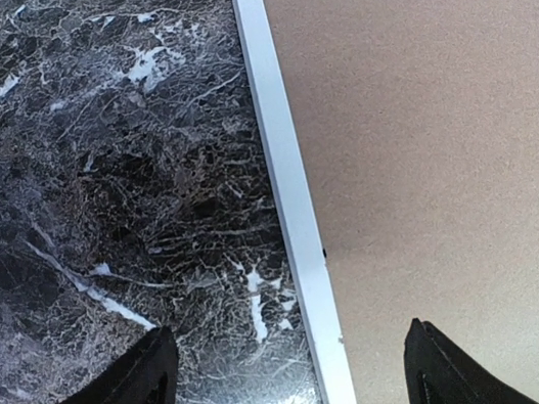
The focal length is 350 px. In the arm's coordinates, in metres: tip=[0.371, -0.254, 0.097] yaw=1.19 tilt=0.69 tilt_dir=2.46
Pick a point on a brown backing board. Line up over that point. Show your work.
Brown backing board: at (450, 71)
Where the gripper would land: (253, 302)
Offset right in the image: about 0.124 m
Offset up in the image: about 0.134 m
Image right, in the arm's axes = (cos(yaw), sin(yaw)) = (cos(1.19), sin(1.19)) = (0.372, 0.928)
Image up, in the arm's axes = (-sin(yaw), cos(yaw)) = (-0.928, 0.372)
Move = offset right * image right + offset up * image up = 0.124 * (0.372, 0.928) + 0.134 * (-0.928, 0.372) = (-0.078, 0.165) m
Goal = tip + move = (0.371, -0.254) + (-0.078, 0.165) = (0.293, -0.089) m
Distance to move = sqrt((-0.078)^2 + 0.165^2) = 0.183 m
Lined up before moving (within 0.02 m)? 0.183 >= 0.02, so no
